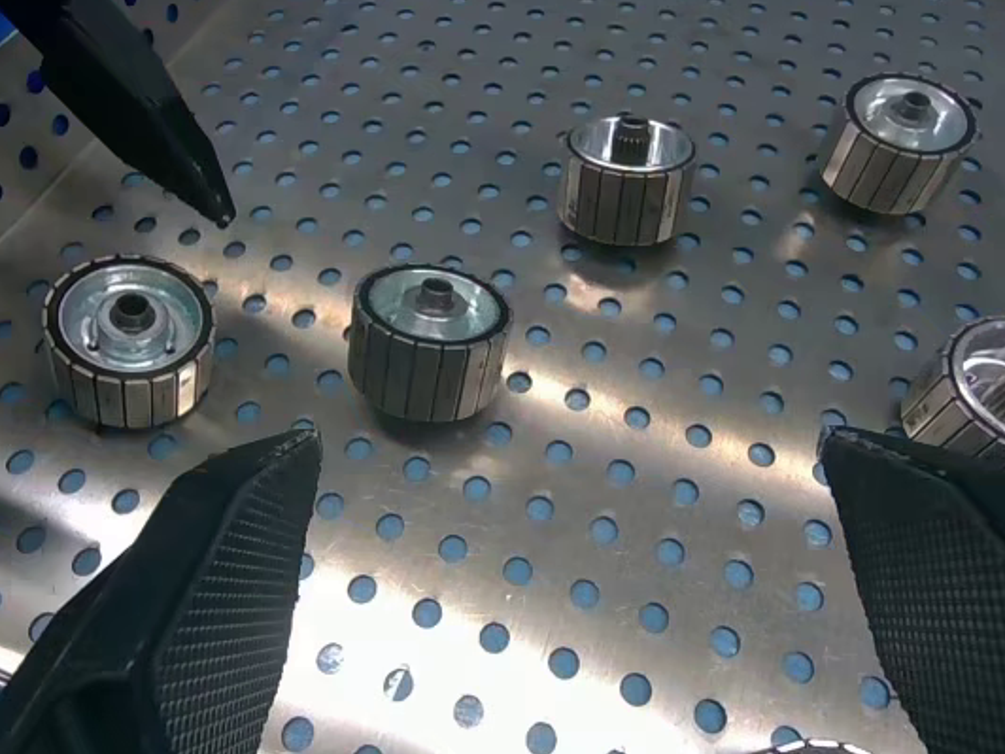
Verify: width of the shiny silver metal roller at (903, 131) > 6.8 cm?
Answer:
No.
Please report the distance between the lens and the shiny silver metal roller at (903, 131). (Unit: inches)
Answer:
Approximately 8.8 in.
